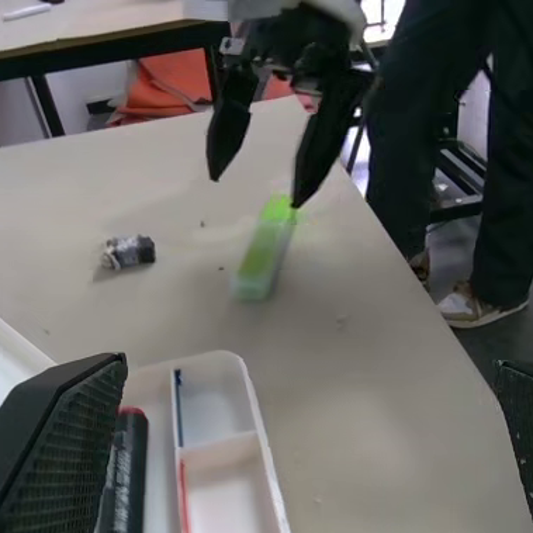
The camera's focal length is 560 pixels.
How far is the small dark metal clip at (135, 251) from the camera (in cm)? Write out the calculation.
True size ≈ 3.8 cm
Edges: (102, 256), (155, 249)
Size in pixels = √((155 − 102)² + (256 − 249)²) = 53 px
Depth = focal length × true size ÷ size in pixels = 560 × 3.8 ÷ 53 = 40.2 cm
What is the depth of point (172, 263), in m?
0.40
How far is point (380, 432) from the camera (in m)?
0.26
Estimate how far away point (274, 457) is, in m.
0.25
